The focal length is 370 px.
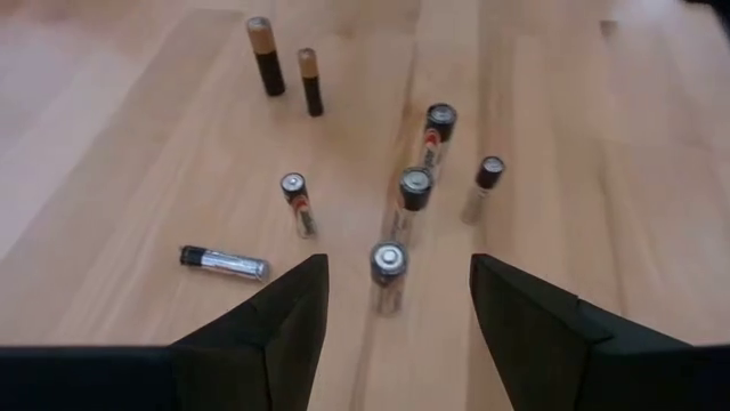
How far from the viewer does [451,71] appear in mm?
260

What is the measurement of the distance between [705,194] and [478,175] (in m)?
0.145

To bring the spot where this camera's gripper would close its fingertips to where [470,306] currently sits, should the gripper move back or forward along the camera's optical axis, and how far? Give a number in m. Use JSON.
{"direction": "forward", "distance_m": 0.063}

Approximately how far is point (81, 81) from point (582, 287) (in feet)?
1.110

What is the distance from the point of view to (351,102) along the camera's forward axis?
0.244m

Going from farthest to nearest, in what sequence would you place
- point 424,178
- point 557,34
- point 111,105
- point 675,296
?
point 557,34, point 111,105, point 675,296, point 424,178

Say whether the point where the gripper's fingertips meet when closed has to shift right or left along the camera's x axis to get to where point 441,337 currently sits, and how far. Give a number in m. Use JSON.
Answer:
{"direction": "right", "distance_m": 0.023}

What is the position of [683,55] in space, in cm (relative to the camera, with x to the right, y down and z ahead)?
(23.2, -11.3, 26.8)

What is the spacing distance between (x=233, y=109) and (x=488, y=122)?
0.541 feet

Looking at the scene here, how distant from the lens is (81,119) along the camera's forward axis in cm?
23.6

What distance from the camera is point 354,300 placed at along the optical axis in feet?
0.571

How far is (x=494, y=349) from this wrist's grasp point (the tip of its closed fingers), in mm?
32

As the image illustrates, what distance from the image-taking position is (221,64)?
26.5 cm

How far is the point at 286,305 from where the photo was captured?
0.072 metres

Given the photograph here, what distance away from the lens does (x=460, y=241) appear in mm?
190

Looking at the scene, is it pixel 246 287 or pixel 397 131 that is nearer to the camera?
pixel 246 287

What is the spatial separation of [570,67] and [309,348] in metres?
0.272

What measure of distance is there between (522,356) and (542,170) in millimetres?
162

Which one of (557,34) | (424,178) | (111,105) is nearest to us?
(424,178)

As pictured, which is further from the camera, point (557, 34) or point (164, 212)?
point (557, 34)

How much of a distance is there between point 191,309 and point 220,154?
94mm

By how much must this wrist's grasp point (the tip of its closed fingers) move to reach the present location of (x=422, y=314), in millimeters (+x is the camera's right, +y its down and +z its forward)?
(15, 29, 61)

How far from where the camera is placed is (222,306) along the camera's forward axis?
172mm

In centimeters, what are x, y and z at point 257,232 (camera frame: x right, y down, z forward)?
(-5.8, 1.2, 19.3)

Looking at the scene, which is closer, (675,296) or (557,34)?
(675,296)

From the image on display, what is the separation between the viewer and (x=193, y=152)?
0.726 feet

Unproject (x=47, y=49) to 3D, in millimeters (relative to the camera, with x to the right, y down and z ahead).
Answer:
(-240, -119, 274)
